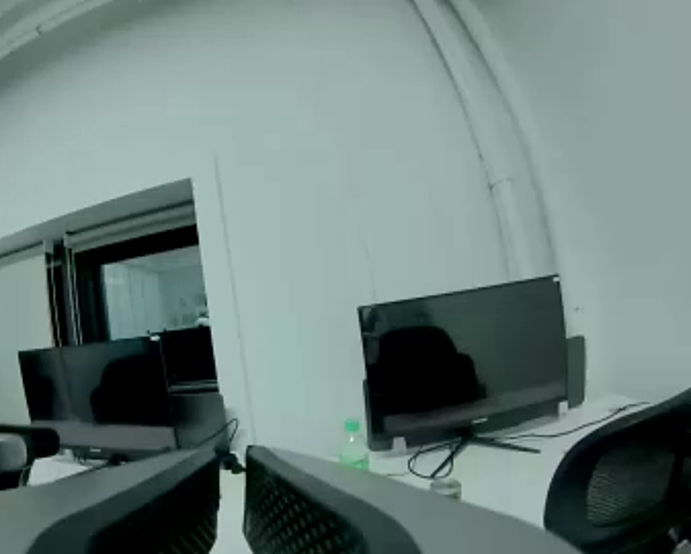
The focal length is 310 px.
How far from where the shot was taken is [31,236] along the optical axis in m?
0.95

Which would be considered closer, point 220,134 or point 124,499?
point 124,499

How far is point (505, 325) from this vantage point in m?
0.89

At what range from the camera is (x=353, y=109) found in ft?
3.83

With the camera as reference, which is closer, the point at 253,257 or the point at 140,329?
the point at 253,257

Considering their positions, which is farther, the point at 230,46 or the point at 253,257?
the point at 230,46

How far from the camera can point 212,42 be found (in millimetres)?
1134

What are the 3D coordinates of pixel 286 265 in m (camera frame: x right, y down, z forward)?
(-0.196, -0.040, 1.042)

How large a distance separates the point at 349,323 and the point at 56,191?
4.407ft

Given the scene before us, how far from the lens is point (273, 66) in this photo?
115.0cm

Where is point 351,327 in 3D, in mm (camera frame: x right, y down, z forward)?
(24, 165, 1052)

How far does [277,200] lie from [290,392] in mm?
667

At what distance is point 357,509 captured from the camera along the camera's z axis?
6.7 centimetres

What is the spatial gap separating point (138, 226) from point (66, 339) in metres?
0.67

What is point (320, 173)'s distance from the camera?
110.8cm

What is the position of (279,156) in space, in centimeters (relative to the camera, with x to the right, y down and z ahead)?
(-21.9, -44.1, 109.3)

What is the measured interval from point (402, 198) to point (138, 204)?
1030 mm

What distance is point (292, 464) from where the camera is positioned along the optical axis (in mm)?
87

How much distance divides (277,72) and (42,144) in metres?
1.16

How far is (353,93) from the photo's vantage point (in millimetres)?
1179

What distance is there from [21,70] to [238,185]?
5.518ft
